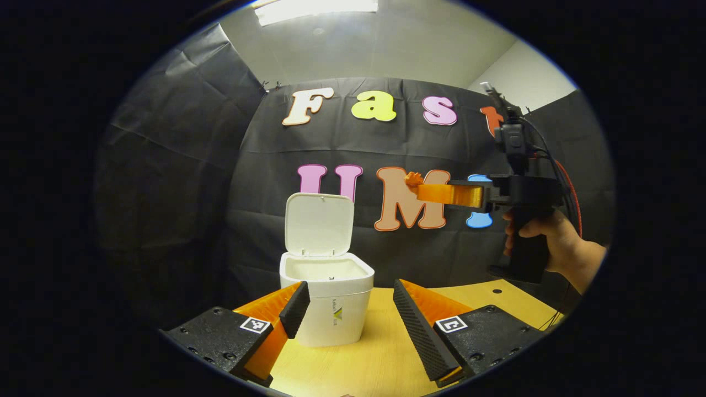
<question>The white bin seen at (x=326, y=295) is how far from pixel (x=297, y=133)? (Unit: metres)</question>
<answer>My estimate is 0.833 m.</answer>
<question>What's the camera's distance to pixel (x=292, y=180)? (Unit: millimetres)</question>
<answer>I'd say 794 mm.</answer>
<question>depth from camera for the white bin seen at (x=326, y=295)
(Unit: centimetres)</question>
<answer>Somewhere near 28.4 cm.</answer>
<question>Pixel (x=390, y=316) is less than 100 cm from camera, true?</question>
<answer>Yep.</answer>
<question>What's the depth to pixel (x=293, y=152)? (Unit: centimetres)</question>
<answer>80.1 cm, roughly.</answer>
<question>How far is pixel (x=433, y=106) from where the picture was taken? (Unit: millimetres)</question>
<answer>Pixel (x=433, y=106) sits about 721 mm away.</answer>
